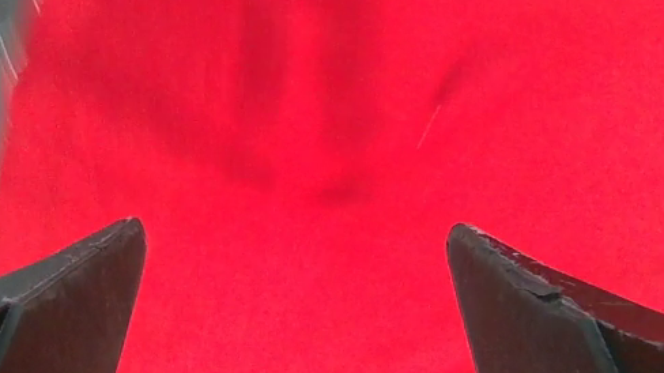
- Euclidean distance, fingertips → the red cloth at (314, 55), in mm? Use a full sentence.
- The straight-line distance between the gripper tips and the red cloth is 118 millimetres.
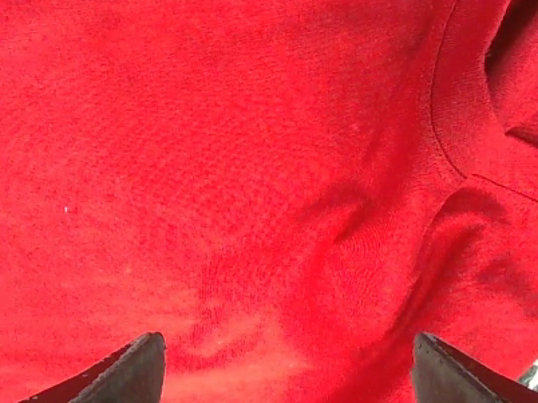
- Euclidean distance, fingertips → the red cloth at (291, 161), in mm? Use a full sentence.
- The straight-line distance between the gripper tips and the red cloth is 90 millimetres.
